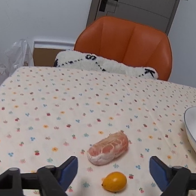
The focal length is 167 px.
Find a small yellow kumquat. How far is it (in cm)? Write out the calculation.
Pixel: (115, 182)
Edge pixels: (103, 179), (126, 184)
Apparent size = √((126 - 103)² + (184 - 179)²) = 24 px
Physical size ≈ 2.8 cm
Depth = focal length × physical size / apparent size = 167 × 2.8 / 24 = 19.5 cm
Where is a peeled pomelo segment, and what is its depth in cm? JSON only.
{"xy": [109, 148], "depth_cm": 21.8}
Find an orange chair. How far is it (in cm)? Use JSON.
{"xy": [127, 44], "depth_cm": 78.7}
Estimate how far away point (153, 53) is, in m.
0.753
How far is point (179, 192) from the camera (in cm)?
7.2
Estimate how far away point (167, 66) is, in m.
0.714
